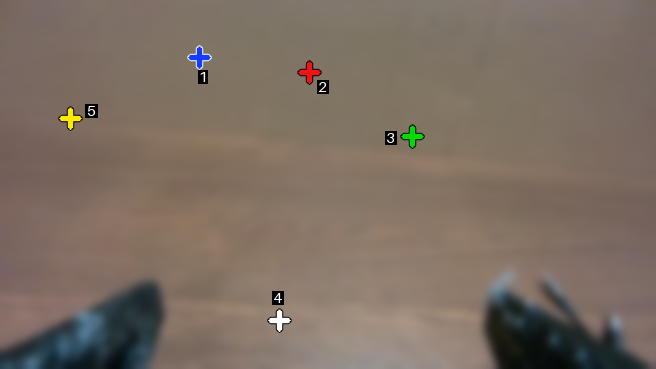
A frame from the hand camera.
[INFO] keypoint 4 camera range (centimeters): 28.4
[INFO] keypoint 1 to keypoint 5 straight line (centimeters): 25.7
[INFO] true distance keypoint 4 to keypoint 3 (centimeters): 45.8
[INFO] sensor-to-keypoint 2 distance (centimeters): 56.5
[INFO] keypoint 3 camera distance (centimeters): 63.7
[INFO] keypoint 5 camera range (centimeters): 57.4
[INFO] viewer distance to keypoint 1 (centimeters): 54.2
